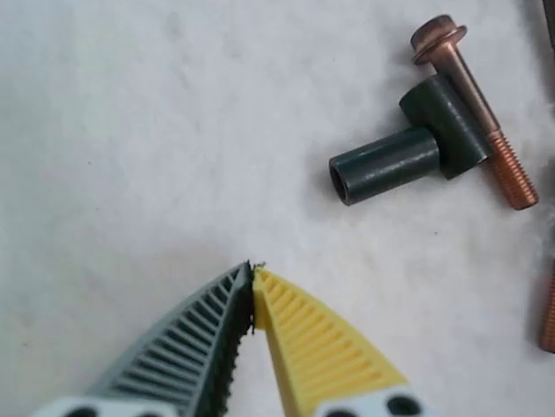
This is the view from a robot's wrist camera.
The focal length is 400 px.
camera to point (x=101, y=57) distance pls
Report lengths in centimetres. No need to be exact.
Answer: 18cm.
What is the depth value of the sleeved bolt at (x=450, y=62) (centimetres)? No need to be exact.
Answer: 16cm.
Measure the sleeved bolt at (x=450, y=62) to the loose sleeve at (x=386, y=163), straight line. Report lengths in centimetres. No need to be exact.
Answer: 5cm.
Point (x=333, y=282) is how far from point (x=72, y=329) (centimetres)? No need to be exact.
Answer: 10cm.
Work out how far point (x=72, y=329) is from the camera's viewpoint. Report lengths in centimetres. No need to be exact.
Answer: 16cm.
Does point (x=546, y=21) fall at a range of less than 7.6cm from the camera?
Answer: Nope.
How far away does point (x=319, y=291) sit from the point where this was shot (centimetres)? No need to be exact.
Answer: 16cm.
